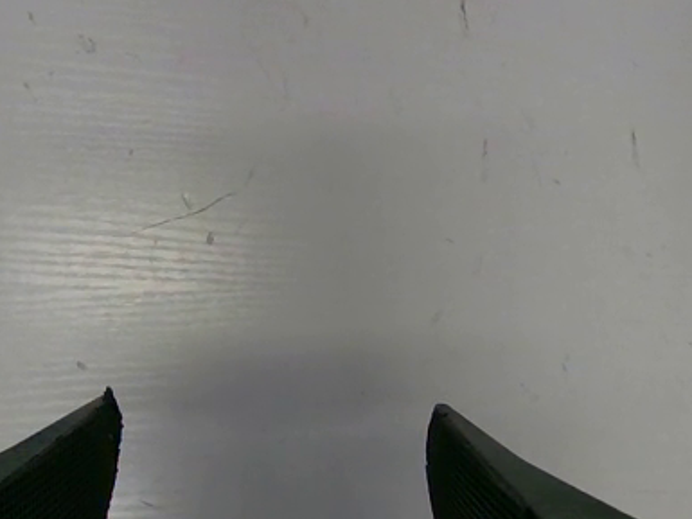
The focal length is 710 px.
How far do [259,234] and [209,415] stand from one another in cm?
6.9

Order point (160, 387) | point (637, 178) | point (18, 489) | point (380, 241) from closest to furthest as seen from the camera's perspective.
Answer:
point (18, 489) → point (160, 387) → point (380, 241) → point (637, 178)

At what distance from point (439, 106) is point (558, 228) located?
0.067 metres

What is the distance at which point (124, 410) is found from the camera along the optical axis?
24.4 cm

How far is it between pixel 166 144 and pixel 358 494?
0.148m

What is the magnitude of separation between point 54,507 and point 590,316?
0.229 meters

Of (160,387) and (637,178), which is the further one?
(637,178)

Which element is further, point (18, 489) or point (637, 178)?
point (637, 178)

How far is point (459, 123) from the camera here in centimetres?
28.1

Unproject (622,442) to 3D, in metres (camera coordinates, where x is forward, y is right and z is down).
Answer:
(0.283, 0.111, 0.074)

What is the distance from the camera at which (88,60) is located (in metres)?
0.254

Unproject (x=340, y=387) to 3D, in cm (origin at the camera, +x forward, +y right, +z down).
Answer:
(26.1, -0.2, 4.8)

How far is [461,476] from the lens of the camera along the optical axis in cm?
11.6

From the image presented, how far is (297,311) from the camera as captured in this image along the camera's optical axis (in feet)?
0.856

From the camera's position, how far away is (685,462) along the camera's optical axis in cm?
28.8

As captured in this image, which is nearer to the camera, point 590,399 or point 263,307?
point 263,307

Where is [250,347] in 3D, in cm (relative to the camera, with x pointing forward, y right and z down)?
(25.6, -3.5, 3.3)

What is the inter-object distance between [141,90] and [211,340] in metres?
0.094

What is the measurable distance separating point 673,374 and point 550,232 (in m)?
0.078

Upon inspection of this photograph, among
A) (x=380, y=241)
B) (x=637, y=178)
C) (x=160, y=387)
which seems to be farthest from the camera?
(x=637, y=178)

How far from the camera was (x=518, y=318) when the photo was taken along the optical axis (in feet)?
0.914

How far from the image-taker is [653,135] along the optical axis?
298 millimetres

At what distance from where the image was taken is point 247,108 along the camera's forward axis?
0.868 ft
